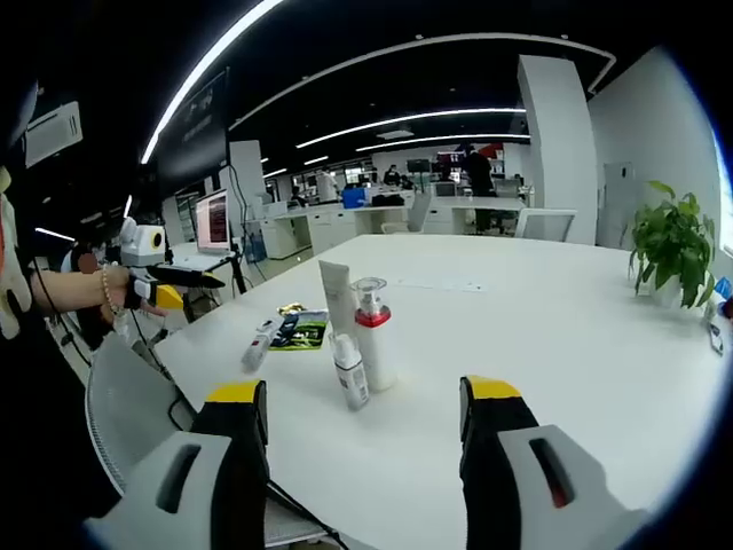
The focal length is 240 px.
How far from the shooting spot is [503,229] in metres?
3.323

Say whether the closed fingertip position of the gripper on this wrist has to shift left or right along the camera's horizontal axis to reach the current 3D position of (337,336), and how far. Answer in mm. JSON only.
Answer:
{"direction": "left", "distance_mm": 41}

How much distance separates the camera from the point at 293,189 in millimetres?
5351

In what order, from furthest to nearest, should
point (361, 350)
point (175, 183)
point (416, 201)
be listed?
1. point (416, 201)
2. point (175, 183)
3. point (361, 350)

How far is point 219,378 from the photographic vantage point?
380 millimetres

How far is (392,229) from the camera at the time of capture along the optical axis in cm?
269.8

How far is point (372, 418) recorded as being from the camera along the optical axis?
285 millimetres

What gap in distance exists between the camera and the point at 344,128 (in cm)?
471.8

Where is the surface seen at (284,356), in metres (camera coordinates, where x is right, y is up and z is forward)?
(-0.153, -0.158, 0.437)

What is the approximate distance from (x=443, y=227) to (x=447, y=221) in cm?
7.1

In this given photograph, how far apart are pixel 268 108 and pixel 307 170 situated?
7.192 ft

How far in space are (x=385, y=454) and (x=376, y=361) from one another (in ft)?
0.408

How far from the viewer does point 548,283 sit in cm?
53.5

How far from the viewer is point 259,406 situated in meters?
0.081

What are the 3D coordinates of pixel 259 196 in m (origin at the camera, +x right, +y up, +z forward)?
(-1.842, 1.407, 3.872)

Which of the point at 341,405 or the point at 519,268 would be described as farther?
the point at 519,268

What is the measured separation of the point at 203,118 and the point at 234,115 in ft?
11.967

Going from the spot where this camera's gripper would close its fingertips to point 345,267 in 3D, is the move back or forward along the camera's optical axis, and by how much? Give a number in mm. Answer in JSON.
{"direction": "forward", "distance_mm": 173}

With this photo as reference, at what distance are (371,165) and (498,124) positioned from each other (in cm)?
340.8

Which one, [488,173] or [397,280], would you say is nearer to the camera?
[397,280]

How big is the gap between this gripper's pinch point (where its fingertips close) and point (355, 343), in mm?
152

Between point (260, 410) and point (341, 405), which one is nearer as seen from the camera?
point (260, 410)

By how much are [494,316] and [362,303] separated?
0.327 m

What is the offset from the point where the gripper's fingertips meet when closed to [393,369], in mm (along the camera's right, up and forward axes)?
(32, -81, 204)

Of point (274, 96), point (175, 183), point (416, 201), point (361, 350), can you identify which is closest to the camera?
point (361, 350)

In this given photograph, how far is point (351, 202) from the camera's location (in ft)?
9.989

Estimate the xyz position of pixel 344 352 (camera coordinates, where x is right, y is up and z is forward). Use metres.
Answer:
(-0.022, -0.089, 0.271)
